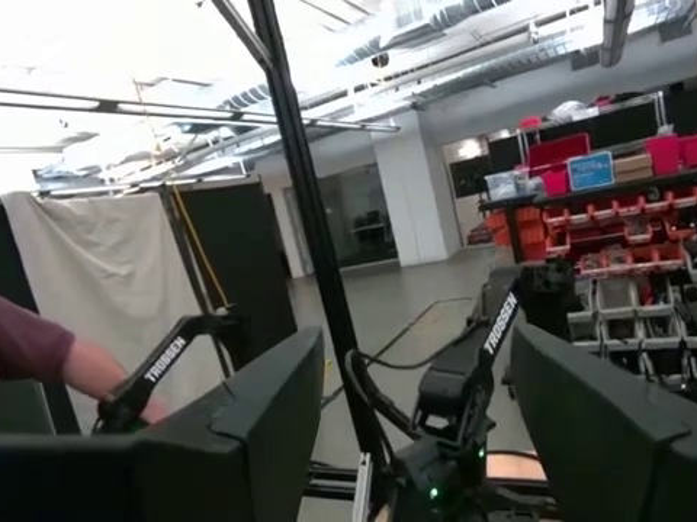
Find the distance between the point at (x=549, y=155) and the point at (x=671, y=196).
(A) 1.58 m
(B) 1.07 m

A

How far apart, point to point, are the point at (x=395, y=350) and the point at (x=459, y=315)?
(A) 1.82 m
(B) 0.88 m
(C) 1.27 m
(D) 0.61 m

B

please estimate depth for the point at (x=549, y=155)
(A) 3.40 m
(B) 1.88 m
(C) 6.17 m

A

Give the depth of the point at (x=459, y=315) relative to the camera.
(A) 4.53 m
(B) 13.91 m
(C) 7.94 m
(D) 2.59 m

A

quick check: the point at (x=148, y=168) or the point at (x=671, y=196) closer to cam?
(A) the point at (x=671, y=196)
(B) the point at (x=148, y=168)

A

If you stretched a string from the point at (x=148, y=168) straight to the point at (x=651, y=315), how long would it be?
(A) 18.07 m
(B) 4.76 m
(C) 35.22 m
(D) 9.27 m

B

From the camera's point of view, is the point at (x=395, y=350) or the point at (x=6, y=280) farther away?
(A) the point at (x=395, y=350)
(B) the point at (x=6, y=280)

A

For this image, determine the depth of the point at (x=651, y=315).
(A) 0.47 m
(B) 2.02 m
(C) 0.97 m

B

